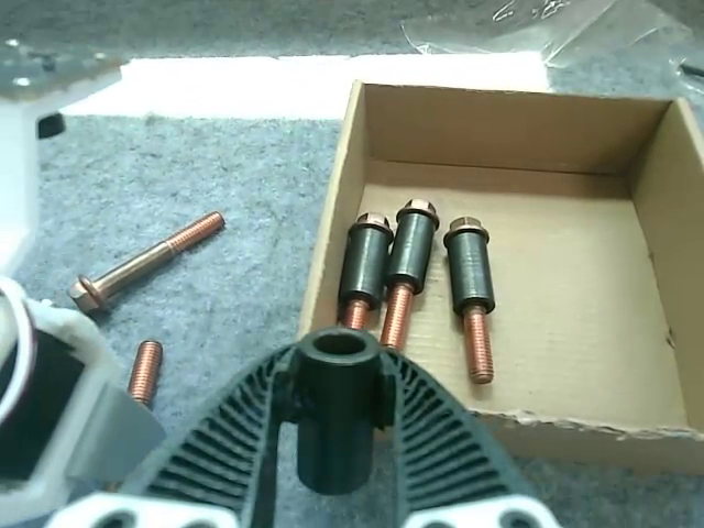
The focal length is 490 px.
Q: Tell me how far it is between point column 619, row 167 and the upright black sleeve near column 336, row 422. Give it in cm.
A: 21.8 cm
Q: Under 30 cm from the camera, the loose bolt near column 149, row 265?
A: yes
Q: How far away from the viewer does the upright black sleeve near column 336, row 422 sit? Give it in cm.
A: 11.7 cm
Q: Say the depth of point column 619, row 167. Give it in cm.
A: 26.0 cm
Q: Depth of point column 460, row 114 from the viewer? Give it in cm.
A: 24.4 cm
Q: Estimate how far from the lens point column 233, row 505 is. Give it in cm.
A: 7.7 cm
